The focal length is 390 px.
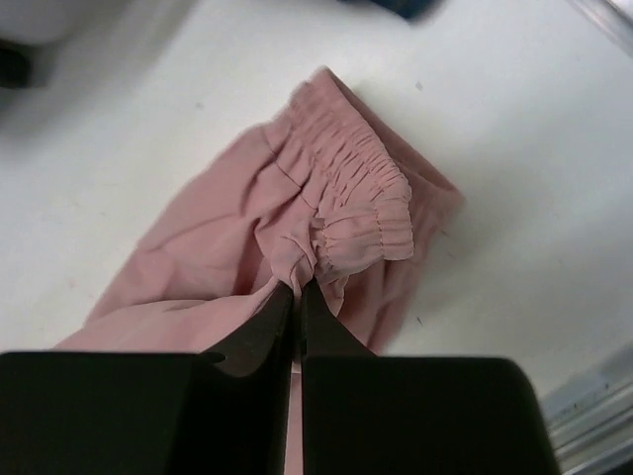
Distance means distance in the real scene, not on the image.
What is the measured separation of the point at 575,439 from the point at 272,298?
0.776 ft

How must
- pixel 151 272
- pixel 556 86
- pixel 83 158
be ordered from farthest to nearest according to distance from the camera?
pixel 83 158 → pixel 151 272 → pixel 556 86

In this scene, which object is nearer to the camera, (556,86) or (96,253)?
(556,86)

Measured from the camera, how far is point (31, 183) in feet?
1.103

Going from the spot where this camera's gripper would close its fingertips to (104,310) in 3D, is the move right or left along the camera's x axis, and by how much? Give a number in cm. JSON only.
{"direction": "left", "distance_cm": 13.6}

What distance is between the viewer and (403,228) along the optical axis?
0.150 meters

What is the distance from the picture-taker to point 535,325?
0.747 ft

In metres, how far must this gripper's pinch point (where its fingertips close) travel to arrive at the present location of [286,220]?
0.064

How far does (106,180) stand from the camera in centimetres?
31.0

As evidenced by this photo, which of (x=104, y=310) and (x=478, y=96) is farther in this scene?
(x=104, y=310)

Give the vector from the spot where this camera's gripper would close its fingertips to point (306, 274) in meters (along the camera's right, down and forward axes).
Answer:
(0.002, -0.005, -0.010)

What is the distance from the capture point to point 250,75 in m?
0.259

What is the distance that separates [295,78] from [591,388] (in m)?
0.265

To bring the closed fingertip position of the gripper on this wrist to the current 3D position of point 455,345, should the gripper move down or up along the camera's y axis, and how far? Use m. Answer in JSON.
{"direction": "down", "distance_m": 0.048}

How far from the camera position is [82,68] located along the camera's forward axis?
30.1cm

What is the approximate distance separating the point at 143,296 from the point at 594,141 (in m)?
0.276

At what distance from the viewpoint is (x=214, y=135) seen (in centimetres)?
27.4

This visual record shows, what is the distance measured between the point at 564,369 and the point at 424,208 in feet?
0.424

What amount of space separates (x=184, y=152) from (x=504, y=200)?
219mm

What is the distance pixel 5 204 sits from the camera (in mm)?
350

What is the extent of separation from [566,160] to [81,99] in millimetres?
345

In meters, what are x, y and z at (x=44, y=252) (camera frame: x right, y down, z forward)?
(-0.245, 0.008, 0.345)

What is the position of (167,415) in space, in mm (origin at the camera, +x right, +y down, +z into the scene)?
(-12, 14, 31)

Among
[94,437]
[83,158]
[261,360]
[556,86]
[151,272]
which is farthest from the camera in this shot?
[83,158]

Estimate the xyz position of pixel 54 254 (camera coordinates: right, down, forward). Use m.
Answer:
(-0.233, 0.010, 0.341)

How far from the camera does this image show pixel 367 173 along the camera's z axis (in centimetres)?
16.6

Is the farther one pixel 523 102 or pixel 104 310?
pixel 104 310
